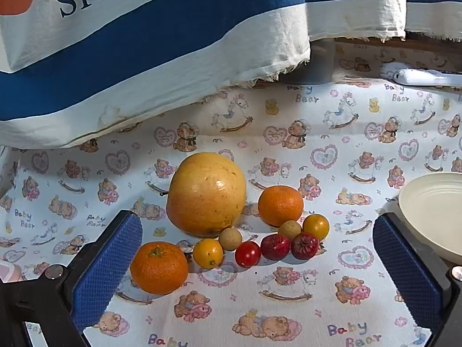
Q1. Does the width of the grapefruit exceed 30 mm? Return JSON.
A1. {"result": true}

Q2. Starting at the grapefruit in the picture, would you move down or up to reach the soft cloth near (279,327)? Return JSON.
A2. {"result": "down"}

Q3. Keeping the mandarin where it is, which way must the soft cloth near (279,327) be moved to reach it, right or left? Return JSON.
A3. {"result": "left"}

Q4. Taking the soft cloth near (279,327) as reference, does the grapefruit lie to the right or left of it in the picture? Return JSON.
A4. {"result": "left"}

Q5. Vertical direction only, in the image: which way is the mandarin from the grapefruit, up or down? Return JSON.
A5. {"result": "down"}

